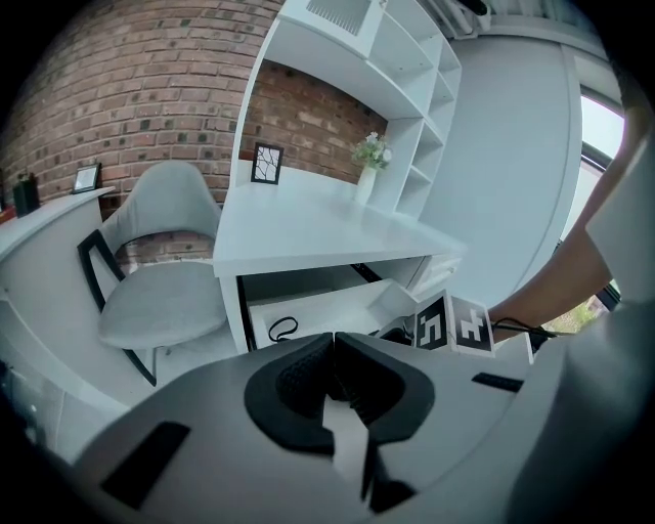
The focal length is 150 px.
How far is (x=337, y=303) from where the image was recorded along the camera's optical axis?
300mm

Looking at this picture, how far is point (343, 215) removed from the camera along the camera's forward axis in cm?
33.7

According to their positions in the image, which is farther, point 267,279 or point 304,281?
point 304,281

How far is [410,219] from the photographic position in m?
0.78

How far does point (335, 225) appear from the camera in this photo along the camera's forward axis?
0.24 metres

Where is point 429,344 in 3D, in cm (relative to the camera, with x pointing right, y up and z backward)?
(10.2, -8.8, -13.3)

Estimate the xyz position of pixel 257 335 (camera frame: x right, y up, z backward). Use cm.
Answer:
(-9.4, -9.7, -17.8)

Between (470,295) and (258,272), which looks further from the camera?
(470,295)

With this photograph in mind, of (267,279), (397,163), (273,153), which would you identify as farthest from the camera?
(397,163)

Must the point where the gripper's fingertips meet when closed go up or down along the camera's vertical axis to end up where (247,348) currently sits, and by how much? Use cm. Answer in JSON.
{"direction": "down", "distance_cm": 7.6}

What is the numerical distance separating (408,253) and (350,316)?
19.6 cm

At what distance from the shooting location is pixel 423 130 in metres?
0.59

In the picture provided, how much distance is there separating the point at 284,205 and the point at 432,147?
1.00 metres

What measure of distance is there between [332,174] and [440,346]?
2.832ft

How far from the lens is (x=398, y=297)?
0.37 m

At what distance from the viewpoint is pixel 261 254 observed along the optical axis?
116 mm

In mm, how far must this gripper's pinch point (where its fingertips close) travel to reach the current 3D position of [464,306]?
144

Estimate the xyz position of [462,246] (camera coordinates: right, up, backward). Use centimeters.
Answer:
(61.9, 6.5, -60.1)

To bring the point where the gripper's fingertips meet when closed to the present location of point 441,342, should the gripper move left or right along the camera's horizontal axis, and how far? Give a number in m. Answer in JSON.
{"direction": "right", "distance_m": 0.098}

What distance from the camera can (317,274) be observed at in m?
0.49

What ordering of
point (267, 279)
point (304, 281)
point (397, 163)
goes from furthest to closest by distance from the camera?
1. point (397, 163)
2. point (304, 281)
3. point (267, 279)

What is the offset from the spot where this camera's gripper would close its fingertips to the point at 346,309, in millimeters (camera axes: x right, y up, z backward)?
(27, -56, -220)

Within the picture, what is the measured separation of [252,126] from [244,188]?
0.37 meters

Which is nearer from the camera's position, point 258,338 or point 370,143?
point 258,338

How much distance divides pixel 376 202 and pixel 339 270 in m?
0.49

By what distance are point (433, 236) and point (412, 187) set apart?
53.8 centimetres

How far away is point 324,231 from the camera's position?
20.4 centimetres
